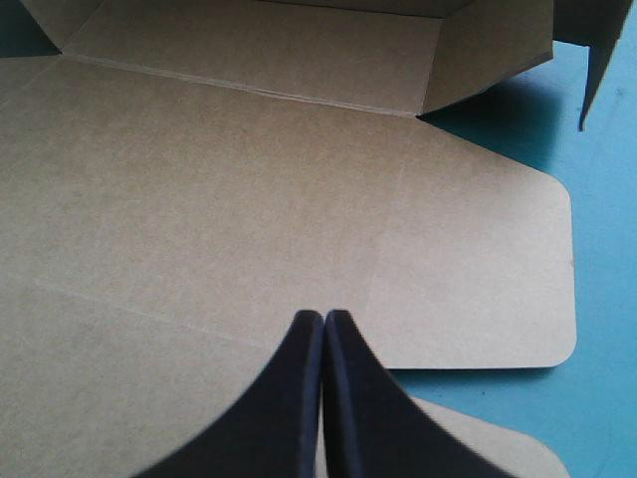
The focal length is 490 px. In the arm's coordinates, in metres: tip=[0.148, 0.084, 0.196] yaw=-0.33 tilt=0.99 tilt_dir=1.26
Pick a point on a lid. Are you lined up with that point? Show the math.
Lid: at (248, 200)
Where the gripper would land, going straight down: (323, 445)
Error right in the picture: about -0.046 m
Error up in the picture: about 0.132 m
Picture right, in the arm's axes = (cos(yaw), sin(yaw)) = (cos(-0.33), sin(-0.33)) = (0.946, -0.324)
Picture up, in the arm's axes = (-sin(yaw), cos(yaw)) = (0.324, 0.946)
Move = error right * picture right + error up * picture up = -0.046 * (0.946, -0.324) + 0.132 * (0.324, 0.946) = (-0.001, 0.140) m
Target = tip + move = (0.148, 0.084) + (-0.001, 0.140) = (0.147, 0.224) m
Length of the move = sqrt((-0.001)^2 + 0.140^2) = 0.140 m
Lined up (within 0.02 m)? 0.140 >= 0.02, so no
